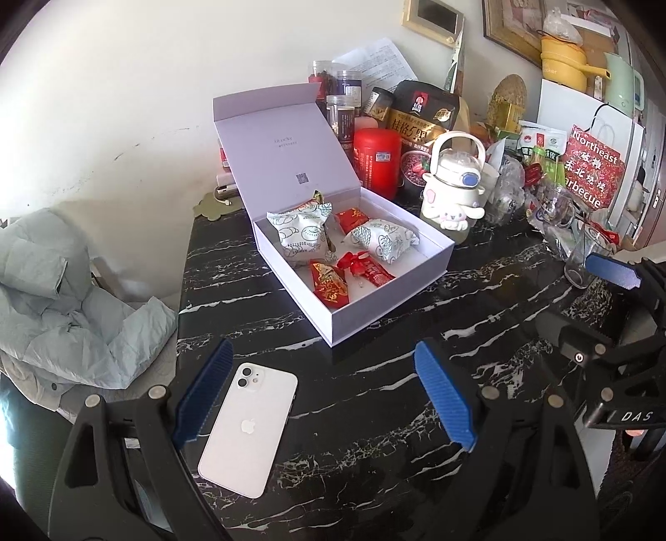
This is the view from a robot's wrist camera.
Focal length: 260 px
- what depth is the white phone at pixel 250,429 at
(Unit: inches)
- approximately 8.2 inches
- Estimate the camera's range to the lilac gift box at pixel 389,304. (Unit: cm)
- approximately 31.6 centimeters
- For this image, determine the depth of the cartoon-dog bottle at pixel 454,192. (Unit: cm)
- approximately 34.8 centimeters
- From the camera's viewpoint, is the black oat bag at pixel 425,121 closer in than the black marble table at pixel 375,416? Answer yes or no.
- no
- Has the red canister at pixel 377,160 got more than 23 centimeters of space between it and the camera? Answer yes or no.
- yes
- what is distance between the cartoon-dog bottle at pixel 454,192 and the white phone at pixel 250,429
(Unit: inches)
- approximately 16.3 inches
